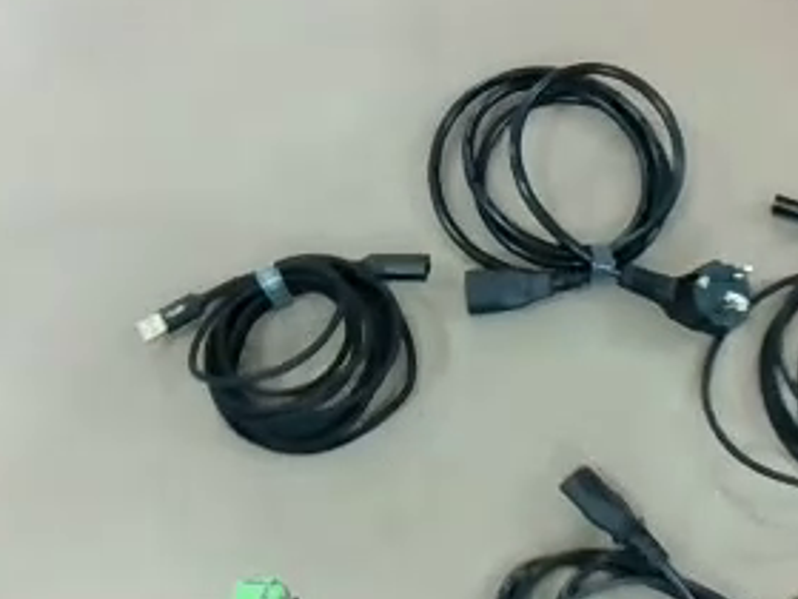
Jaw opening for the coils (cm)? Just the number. 11.8
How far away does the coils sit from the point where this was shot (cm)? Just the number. 52.1
